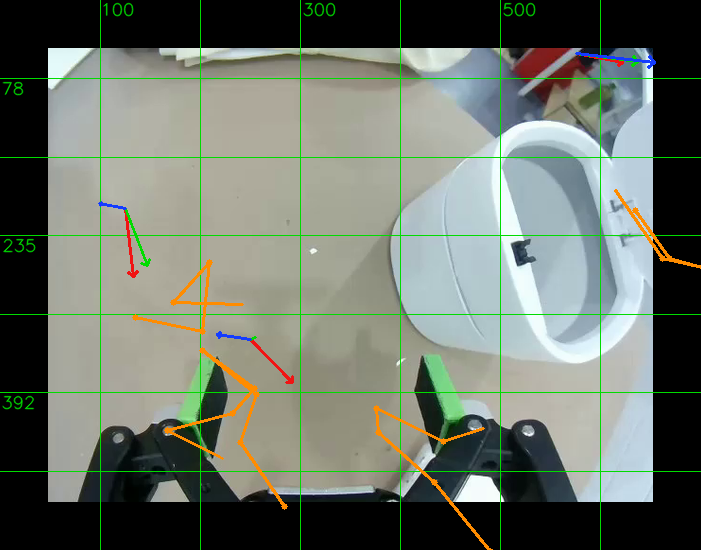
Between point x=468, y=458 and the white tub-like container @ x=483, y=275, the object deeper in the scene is the white tub-like container @ x=483, y=275.
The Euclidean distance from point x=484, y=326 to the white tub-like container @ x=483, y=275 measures 3.4 cm.
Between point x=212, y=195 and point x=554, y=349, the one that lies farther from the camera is point x=212, y=195.
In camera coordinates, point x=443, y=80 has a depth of 137.7 cm.
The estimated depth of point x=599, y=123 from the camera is 118.6 cm.
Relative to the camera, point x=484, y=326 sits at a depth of 17.7 cm.
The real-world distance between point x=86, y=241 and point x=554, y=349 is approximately 31.9 cm.
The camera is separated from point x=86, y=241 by 21.1 cm.
